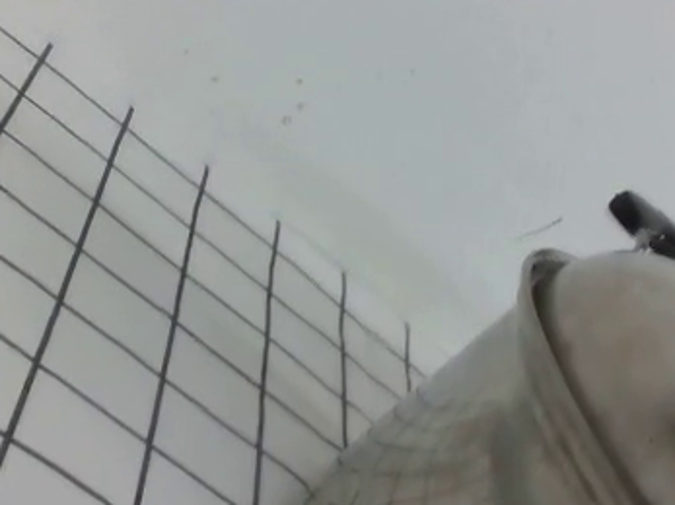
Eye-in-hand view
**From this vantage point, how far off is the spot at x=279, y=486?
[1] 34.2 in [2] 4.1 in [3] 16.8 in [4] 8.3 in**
[3] 16.8 in

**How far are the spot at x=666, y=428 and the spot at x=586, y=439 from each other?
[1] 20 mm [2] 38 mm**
[1] 20 mm

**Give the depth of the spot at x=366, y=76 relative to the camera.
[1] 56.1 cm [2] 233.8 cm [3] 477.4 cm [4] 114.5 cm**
[1] 56.1 cm

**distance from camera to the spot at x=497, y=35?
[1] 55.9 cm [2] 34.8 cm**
[1] 55.9 cm

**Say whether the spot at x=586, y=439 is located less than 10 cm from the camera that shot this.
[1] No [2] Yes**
[1] No

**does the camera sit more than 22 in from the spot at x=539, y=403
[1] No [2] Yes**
[1] No

